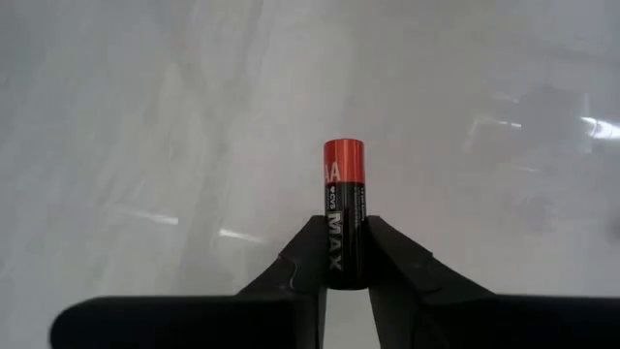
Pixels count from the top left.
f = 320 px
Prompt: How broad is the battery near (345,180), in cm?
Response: Roughly 1.2 cm.

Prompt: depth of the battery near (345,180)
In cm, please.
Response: Roughly 9.6 cm.

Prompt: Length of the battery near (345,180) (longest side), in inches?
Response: Roughly 1.8 in.

